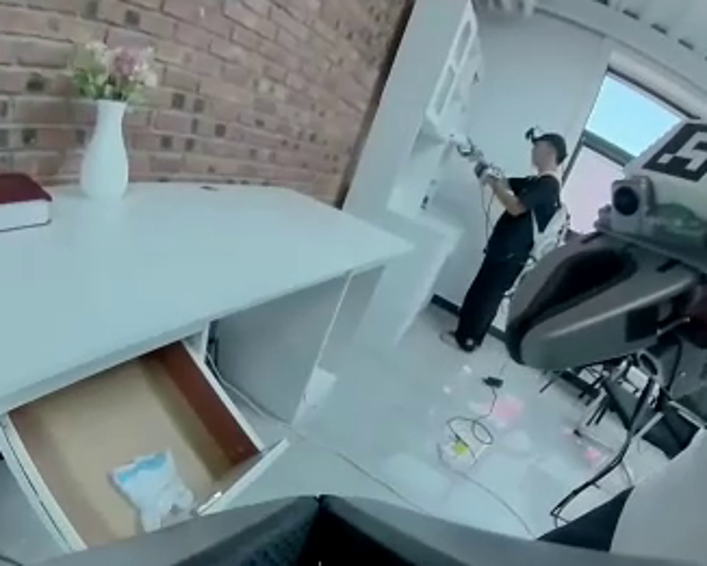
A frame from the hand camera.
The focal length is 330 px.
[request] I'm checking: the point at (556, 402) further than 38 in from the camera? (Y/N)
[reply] Y.
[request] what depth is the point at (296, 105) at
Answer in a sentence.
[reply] The camera is separated from the point at (296, 105) by 1349 mm.
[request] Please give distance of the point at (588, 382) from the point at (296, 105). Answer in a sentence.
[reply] The distance of the point at (588, 382) from the point at (296, 105) is about 3389 mm.
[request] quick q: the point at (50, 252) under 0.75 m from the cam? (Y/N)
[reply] Y.
